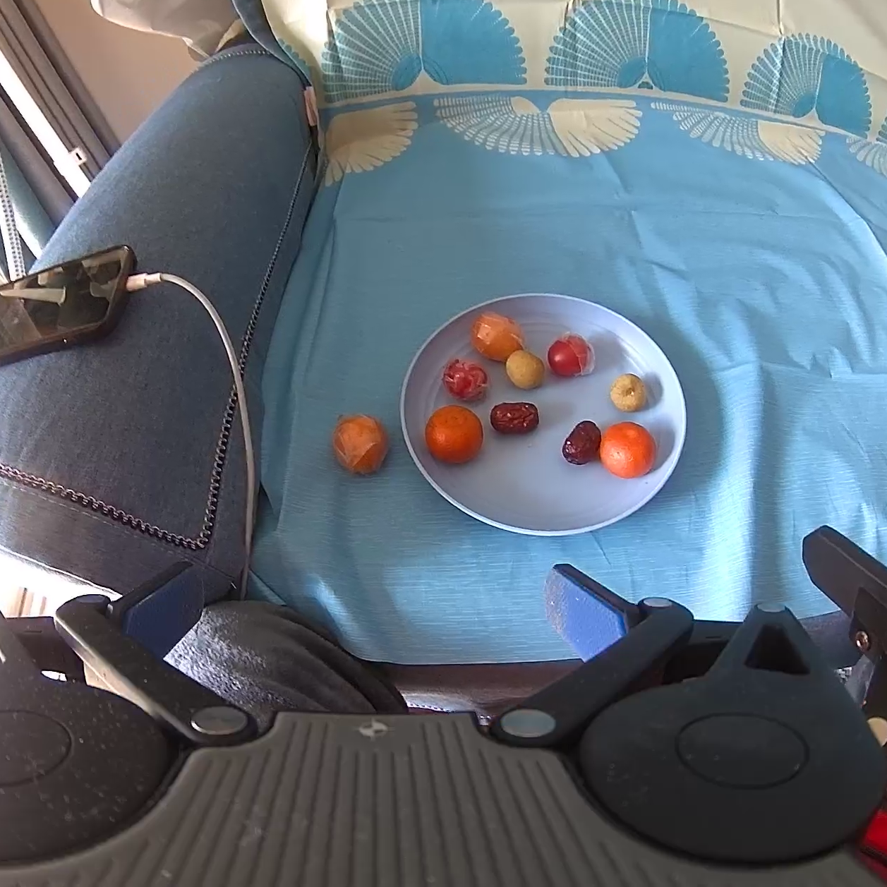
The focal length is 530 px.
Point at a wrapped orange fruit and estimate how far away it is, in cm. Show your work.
Location: (359, 444)
Edges: (360, 415), (360, 473)
Apparent size = 473 - 415 = 58 px
Real size ~ 3.9 cm
Depth = focal length * real size / apparent size = 530 * 3.9 / 58 = 35.6 cm
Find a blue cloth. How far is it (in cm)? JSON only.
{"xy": [638, 251], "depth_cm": 42.3}
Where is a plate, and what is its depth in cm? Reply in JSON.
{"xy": [533, 505], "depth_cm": 32.2}
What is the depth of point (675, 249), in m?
0.413
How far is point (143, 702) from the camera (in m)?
0.064
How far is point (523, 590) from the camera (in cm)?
30.4
